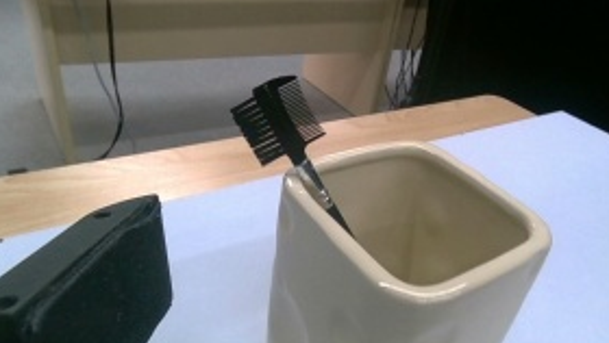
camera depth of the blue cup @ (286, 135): No blue cup in view.
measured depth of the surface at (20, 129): 180 cm.
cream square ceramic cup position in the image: (403, 305)
